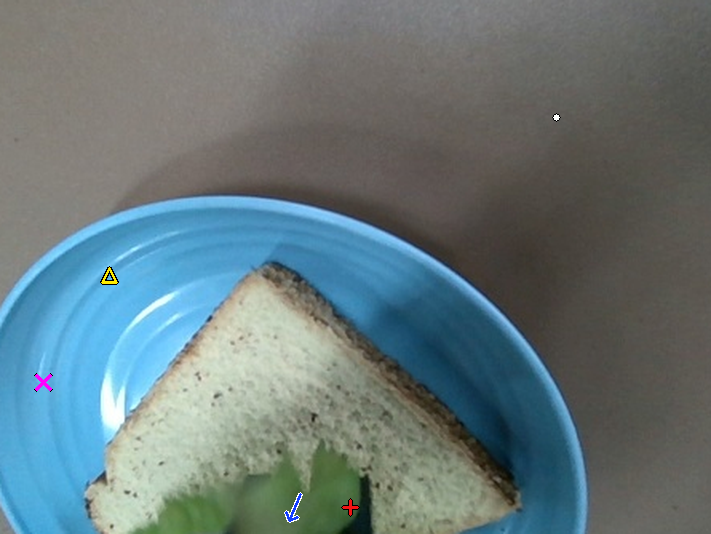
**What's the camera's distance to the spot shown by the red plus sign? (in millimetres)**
About 140mm from the camera.

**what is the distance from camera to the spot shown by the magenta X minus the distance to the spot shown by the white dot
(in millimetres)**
The spot shown by the magenta X sits 37mm further back.

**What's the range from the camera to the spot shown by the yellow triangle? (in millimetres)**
I'd say 185mm.

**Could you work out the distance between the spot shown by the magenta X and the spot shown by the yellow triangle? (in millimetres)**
Approximately 48mm.

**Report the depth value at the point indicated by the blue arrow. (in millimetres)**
About 136mm.

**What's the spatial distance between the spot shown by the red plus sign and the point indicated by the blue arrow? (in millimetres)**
That's roughly 14mm.

